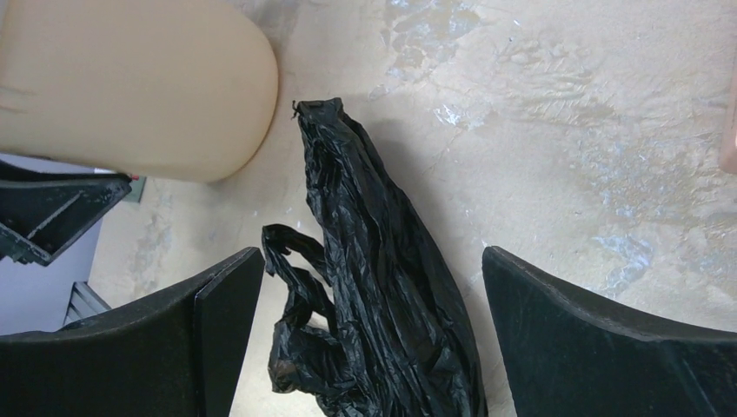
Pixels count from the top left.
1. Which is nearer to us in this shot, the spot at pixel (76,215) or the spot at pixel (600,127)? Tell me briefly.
The spot at pixel (600,127) is closest.
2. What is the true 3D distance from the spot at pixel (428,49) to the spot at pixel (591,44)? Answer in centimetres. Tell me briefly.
Looks like 12.7 centimeters.
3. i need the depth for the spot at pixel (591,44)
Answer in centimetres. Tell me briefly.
I'd say 25.1 centimeters.
